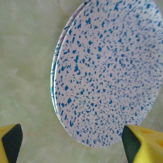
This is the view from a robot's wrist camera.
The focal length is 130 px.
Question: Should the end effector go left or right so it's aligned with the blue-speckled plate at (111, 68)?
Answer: right

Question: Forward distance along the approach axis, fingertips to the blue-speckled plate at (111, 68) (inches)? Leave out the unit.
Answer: 4.7

